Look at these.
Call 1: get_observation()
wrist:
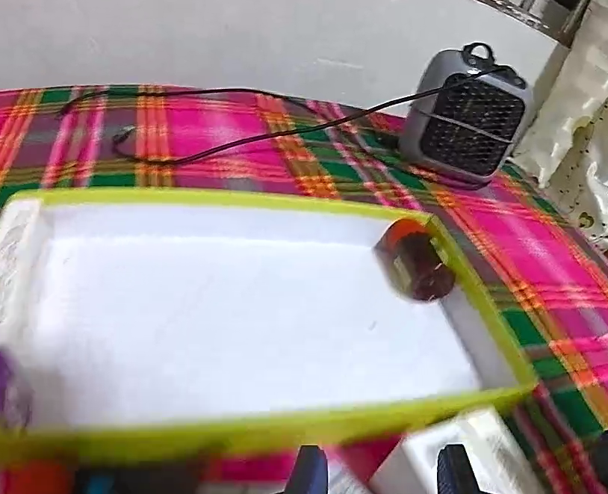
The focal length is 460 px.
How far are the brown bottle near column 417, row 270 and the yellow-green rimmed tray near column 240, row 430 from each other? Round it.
16cm
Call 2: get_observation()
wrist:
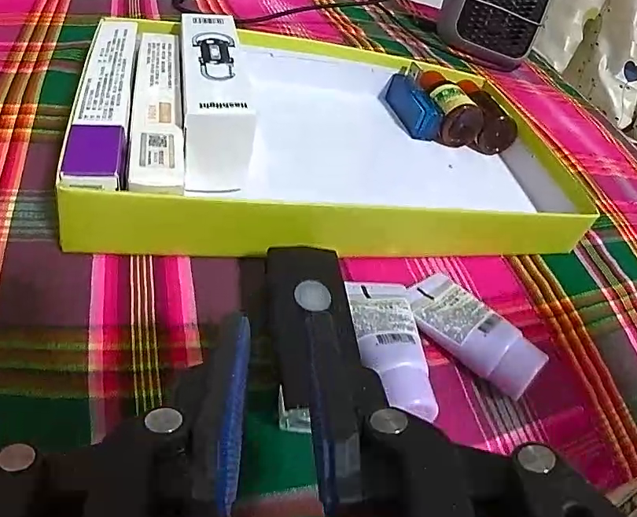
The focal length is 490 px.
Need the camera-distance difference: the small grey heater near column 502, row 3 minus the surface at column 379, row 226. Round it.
23cm
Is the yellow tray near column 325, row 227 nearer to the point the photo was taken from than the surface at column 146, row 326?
nope
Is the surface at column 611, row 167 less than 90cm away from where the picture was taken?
yep
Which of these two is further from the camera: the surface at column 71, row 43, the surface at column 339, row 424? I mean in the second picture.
the surface at column 71, row 43
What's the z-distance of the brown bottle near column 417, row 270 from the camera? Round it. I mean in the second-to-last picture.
28cm
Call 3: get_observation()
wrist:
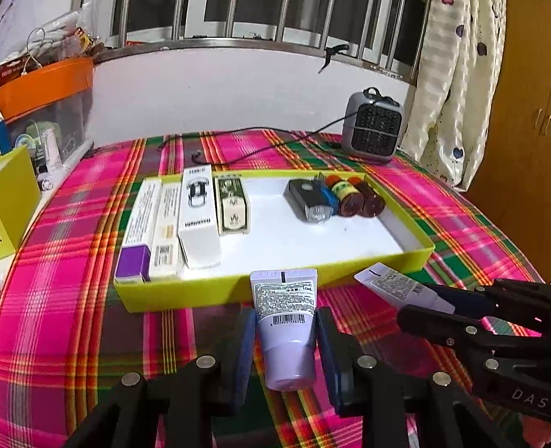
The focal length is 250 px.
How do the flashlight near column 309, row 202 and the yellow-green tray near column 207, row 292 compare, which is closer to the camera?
the yellow-green tray
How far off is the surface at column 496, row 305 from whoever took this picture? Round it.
11cm
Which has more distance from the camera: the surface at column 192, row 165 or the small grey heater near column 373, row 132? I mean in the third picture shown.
the small grey heater near column 373, row 132
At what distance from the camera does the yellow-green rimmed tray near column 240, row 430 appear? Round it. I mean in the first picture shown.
16cm
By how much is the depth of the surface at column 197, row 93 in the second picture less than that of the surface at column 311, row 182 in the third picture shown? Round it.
11cm
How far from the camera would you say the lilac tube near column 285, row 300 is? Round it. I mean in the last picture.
12cm
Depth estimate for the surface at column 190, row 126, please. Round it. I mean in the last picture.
63cm
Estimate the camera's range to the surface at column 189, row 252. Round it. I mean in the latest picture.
19cm
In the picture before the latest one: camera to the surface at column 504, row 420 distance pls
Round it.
18cm
